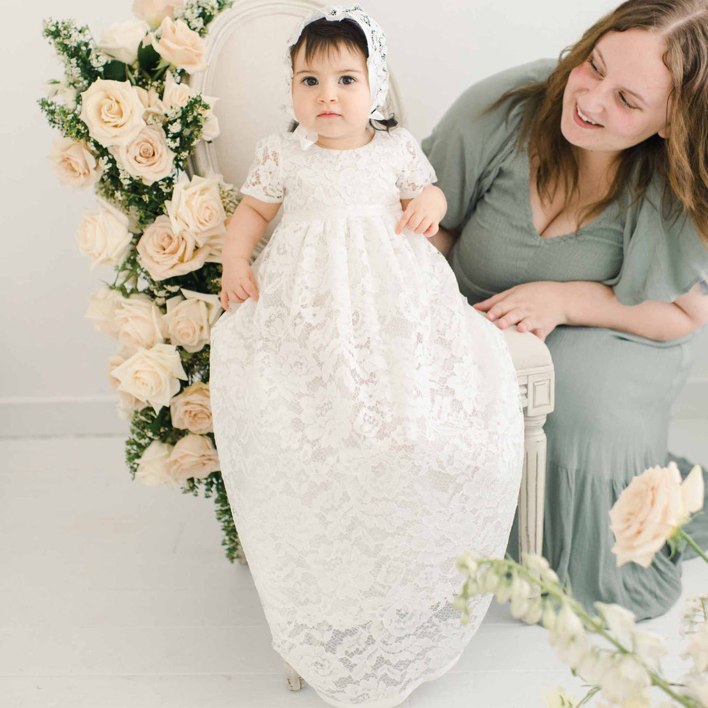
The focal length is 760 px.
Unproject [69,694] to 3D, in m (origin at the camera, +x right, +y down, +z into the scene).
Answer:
(-0.51, 0.61, 1.35)

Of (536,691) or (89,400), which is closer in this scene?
(536,691)

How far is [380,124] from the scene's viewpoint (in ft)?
4.55

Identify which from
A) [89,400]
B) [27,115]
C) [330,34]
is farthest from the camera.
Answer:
[89,400]

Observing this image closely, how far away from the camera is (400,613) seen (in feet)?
3.88

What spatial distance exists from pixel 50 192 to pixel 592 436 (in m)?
1.47

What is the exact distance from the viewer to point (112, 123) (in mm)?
1267

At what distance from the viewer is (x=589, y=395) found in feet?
4.78

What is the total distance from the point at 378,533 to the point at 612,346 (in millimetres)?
655

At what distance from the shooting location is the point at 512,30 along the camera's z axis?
186 centimetres

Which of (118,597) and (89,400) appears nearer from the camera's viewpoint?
(118,597)

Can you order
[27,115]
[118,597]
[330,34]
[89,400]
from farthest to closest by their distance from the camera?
[89,400] > [27,115] > [118,597] > [330,34]

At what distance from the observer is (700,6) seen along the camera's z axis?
1290 millimetres

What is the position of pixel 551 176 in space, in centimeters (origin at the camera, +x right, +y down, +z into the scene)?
(40, -36, 153)

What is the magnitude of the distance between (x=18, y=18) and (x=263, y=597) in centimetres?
148

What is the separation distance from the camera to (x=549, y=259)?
60.3 inches

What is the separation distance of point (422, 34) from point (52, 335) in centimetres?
129

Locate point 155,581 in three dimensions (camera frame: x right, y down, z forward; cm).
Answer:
(-43, 50, 164)

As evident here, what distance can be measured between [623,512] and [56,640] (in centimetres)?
130

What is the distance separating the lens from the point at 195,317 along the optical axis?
142 cm

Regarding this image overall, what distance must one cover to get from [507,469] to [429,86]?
1114 mm

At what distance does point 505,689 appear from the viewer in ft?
4.42
